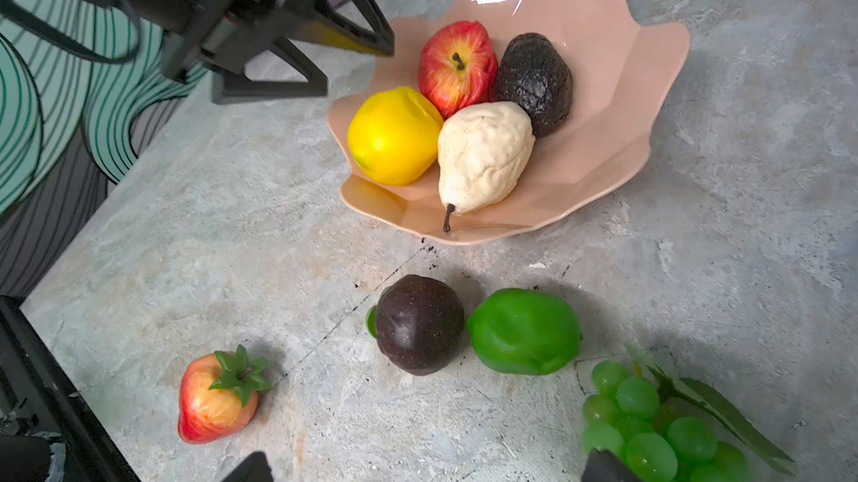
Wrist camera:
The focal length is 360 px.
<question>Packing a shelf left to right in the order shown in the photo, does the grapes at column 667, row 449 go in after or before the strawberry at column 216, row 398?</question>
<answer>after</answer>
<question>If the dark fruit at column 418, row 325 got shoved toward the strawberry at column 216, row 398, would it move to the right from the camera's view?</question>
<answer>no</answer>
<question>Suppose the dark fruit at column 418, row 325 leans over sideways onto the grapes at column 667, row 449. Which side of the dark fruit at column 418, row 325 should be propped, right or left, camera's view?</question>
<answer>right</answer>
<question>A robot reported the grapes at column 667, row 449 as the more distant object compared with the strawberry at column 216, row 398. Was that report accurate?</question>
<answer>no</answer>
